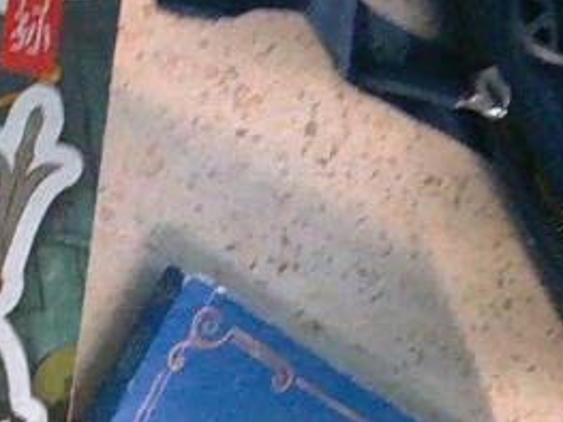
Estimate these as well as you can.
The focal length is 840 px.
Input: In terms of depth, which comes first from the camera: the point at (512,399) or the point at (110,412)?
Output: The point at (110,412).
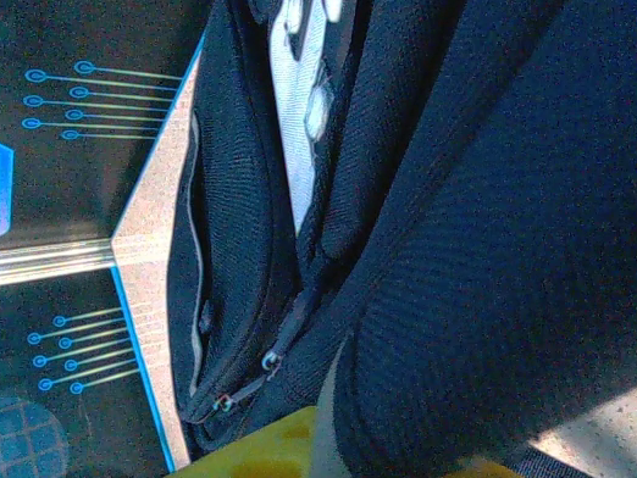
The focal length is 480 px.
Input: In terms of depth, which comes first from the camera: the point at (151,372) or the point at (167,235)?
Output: The point at (167,235).
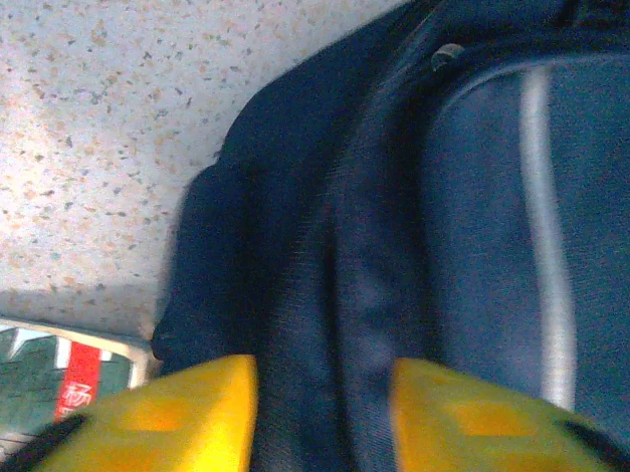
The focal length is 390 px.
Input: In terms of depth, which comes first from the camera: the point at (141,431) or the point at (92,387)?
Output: The point at (141,431).
